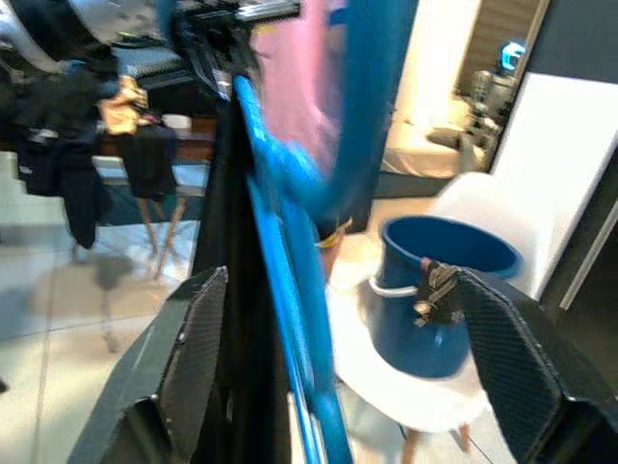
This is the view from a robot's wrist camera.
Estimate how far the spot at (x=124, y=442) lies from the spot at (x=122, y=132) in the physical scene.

1278 mm

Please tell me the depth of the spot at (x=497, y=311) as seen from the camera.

86 mm

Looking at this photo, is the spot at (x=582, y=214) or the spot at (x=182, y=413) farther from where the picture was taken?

the spot at (x=582, y=214)

